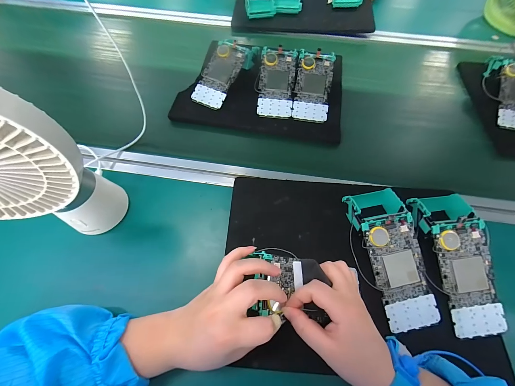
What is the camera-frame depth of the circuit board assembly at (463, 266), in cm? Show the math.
Edge pixels: (439, 196), (491, 335)
True span across the line of sight ~ 19.7 cm
Apparent span = sqrt((491 - 439)**2 + (335 - 196)**2) = 148 px
Focal length ~ 230 px
Distance from the camera = focal length * true span / apparent span = 230 * 19.7 / 148 = 30.6 cm
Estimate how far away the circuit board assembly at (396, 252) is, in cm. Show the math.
Edge pixels: (369, 192), (421, 328)
True span across the line of sight ~ 18.8 cm
Apparent span = sqrt((421 - 369)**2 + (328 - 192)**2) = 146 px
Distance from the camera = focal length * true span / apparent span = 230 * 18.8 / 146 = 29.6 cm
